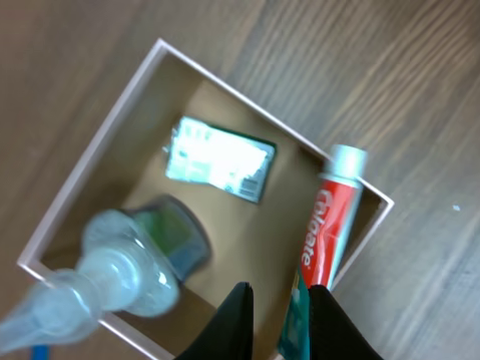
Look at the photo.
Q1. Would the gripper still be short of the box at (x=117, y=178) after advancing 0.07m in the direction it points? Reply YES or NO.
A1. YES

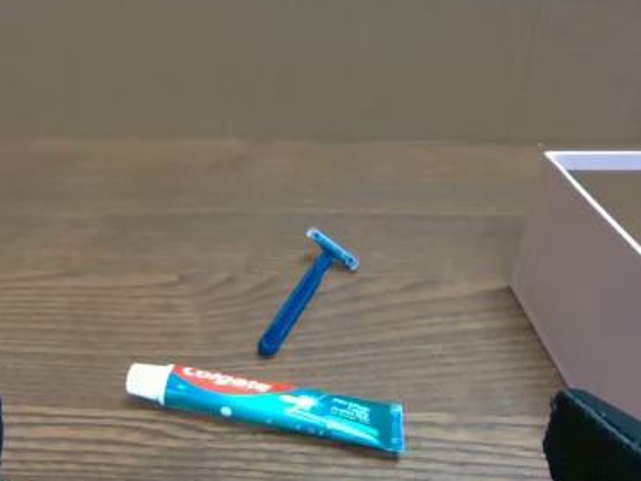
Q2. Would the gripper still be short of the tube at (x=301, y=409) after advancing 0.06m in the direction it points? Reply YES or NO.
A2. YES

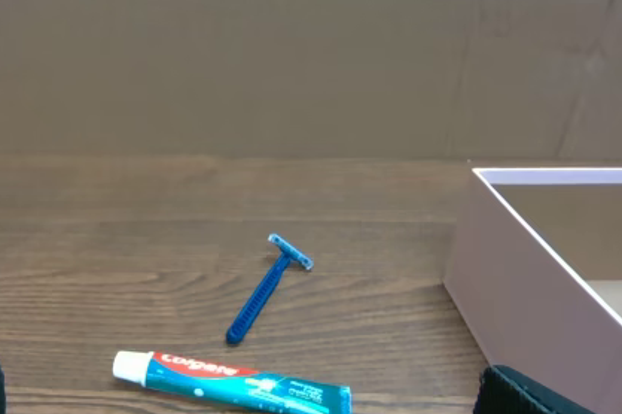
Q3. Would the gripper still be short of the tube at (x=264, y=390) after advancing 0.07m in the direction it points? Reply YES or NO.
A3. YES

